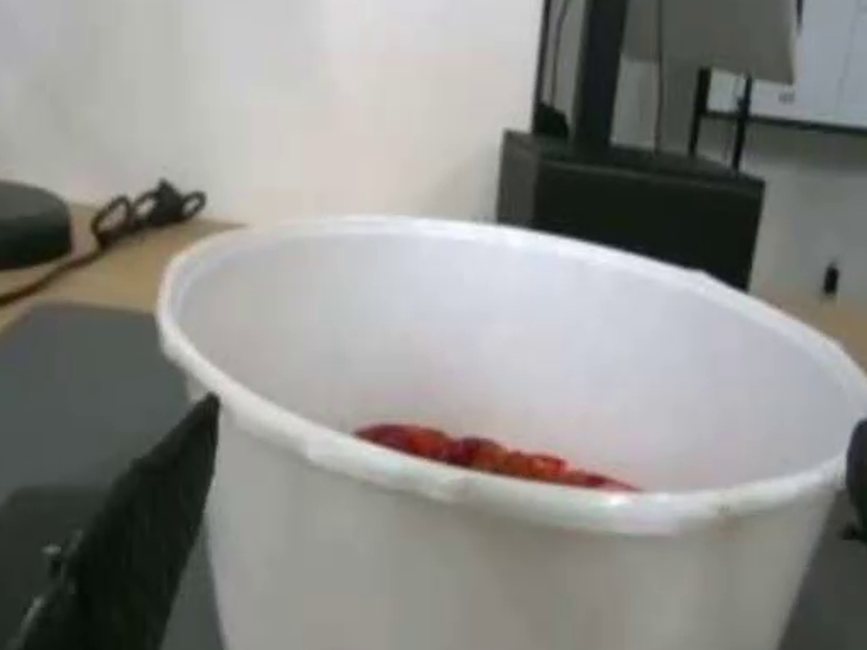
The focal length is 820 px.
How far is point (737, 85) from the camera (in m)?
2.668
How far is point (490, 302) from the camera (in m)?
0.369
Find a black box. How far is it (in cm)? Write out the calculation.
Position in the image: (662, 205)
Endpoints: (501, 163), (756, 233)
Size in pixels = √((756 - 501)² + (233 - 163)²) = 264 px
Actual size ≈ 21.5 cm
Distance from the camera = focal length · actual size / size in pixels = 820 · 21.5 / 264 = 66.8 cm
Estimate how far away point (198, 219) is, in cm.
77.4
